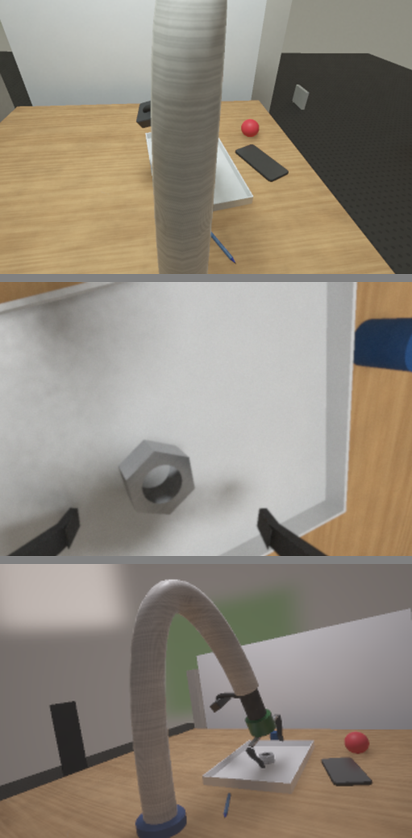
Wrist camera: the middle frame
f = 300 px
How far forward, along the gripper's axis, is the nut at pixel (165, 490) from the tips of the jaws, in centimetres?
1.5

How far across, left or right, is the tray at pixel (75, 411) from the jaws, in centimetres?
left 4.9

does the cylinder at pixel (398, 342) fall within 40 centimetres of gripper tips
(Y/N)
Y

In the tool frame, what is the left/right and up/down move toward the nut at pixel (165, 490), in centimetres?
left 0.2 and up 1.0

Looking through the gripper camera, what's the vertical distance between the gripper's aim line and the tray at pixel (75, 411), in centimetres?
up 6.3

